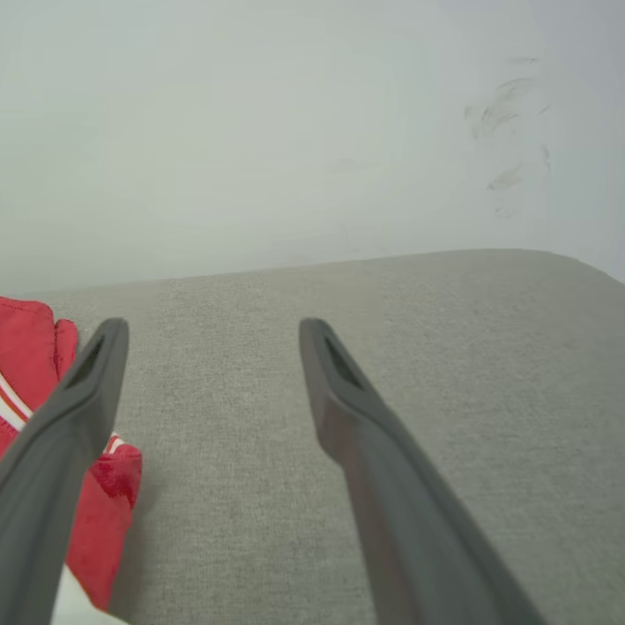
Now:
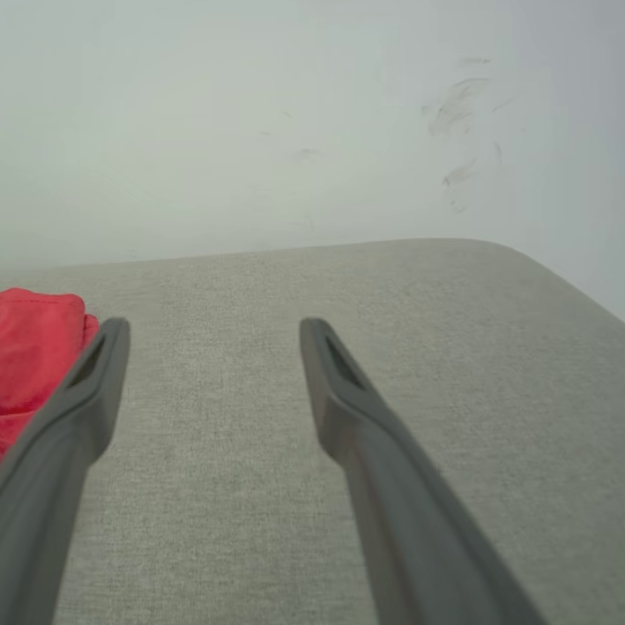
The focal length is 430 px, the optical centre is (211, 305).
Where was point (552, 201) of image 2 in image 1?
[606, 204]
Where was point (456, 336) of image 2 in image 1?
[543, 359]
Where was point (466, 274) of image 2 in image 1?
[537, 288]
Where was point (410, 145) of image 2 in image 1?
[453, 150]
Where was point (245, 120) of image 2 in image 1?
[278, 131]
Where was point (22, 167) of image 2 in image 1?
[47, 188]
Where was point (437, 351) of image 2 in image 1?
[527, 378]
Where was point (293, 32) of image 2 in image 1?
[327, 38]
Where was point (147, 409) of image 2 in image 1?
[205, 455]
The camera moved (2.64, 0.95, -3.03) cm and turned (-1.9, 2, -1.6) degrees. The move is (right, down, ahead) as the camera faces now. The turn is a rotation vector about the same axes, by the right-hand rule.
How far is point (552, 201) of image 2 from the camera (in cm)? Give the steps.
Match in image 1: (606, 204)
Lens distortion: too large to triangulate
Estimated depth ≈ 59.8 cm
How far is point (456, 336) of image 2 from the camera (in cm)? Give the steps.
Match in image 1: (543, 359)
Lens distortion: too large to triangulate
Estimated depth ≈ 31.4 cm
